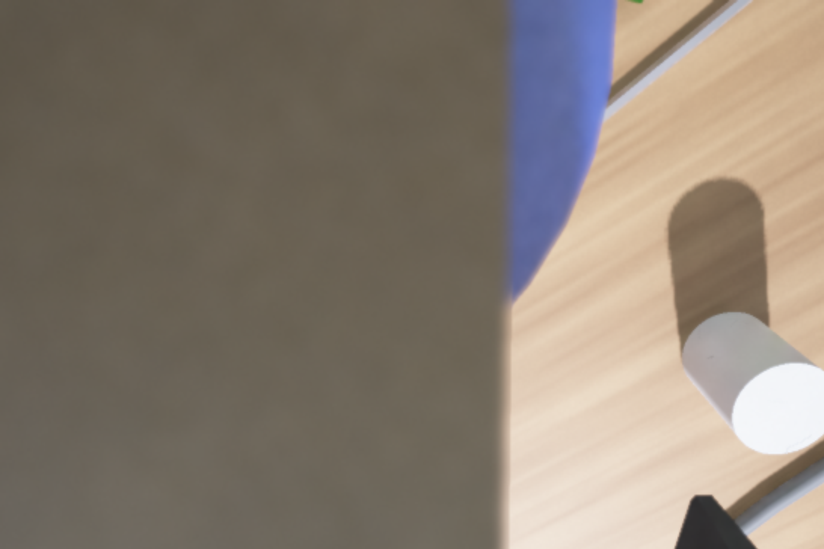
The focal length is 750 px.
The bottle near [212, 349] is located 12 cm from the end effector's fingertips.
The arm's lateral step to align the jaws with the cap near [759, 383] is 8 cm to the right.
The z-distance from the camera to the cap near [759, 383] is 15 cm.
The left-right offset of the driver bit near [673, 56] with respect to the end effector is 6 cm to the right.
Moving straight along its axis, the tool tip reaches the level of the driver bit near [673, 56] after 8 cm.
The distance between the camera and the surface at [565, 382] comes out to 19 cm.
